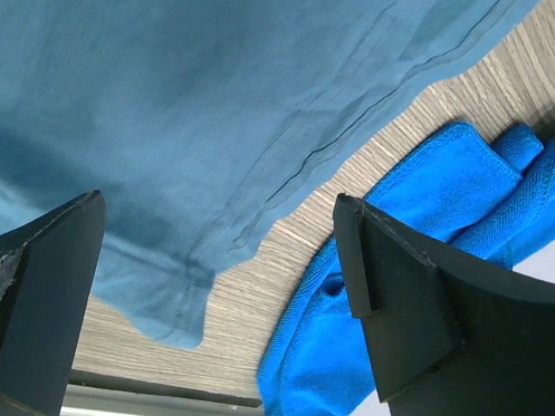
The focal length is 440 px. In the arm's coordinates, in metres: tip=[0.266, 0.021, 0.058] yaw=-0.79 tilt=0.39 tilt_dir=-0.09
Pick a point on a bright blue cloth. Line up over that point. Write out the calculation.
Bright blue cloth: pixel (498, 201)
Going straight down, the gripper lands at: (191, 135)
Gap right in the picture ≈ 0.174 m
Gap up in the picture ≈ -0.068 m
Picture right, in the arm's axes = (cos(yaw), sin(yaw)) = (cos(-0.79), sin(-0.79)) = (0.704, -0.710)
Picture up, in the arm's axes = (-sin(yaw), cos(yaw)) = (0.710, 0.704)
Move = gap right * picture right + gap up * picture up = 0.174 * (0.704, -0.710) + (-0.068) * (0.710, 0.704) = (0.074, -0.171) m
New position = tip + move = (0.266, 0.021) + (0.074, -0.171) = (0.340, -0.150) m
Distance to move = sqrt(0.074^2 + (-0.171)^2) = 0.186 m
Lined up before moving (within 0.02 m)? 0.186 >= 0.02, so no
